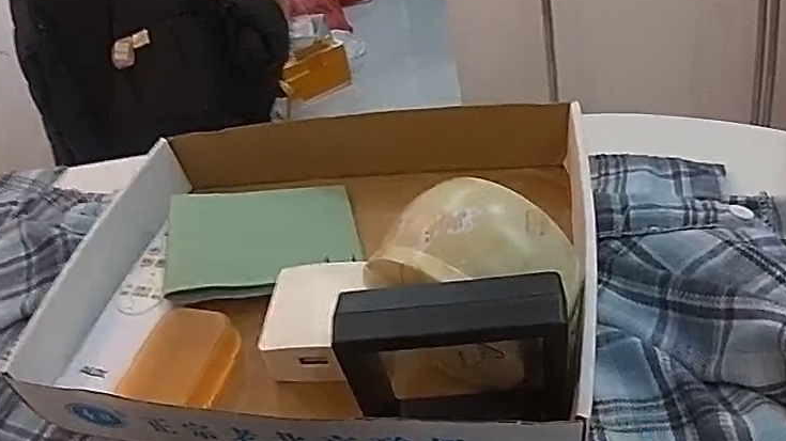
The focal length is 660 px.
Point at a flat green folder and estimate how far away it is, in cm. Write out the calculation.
Pixel: (260, 242)
Edges: (166, 248), (358, 238)
Size in pixels = sqrt((358 - 166)^2 + (248 - 238)^2) = 192 px
True size: about 9.5 cm
Depth = focal length * true size / size in pixels = 660 * 9.5 / 192 = 32.7 cm
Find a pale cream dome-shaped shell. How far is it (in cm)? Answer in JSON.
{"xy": [484, 226], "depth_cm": 21.1}
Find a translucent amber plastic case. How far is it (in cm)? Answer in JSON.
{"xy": [185, 360], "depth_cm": 26.1}
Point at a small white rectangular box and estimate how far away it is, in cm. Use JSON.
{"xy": [303, 333], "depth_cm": 25.7}
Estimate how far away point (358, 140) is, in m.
0.34
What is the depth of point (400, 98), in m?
2.12
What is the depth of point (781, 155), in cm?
34.3
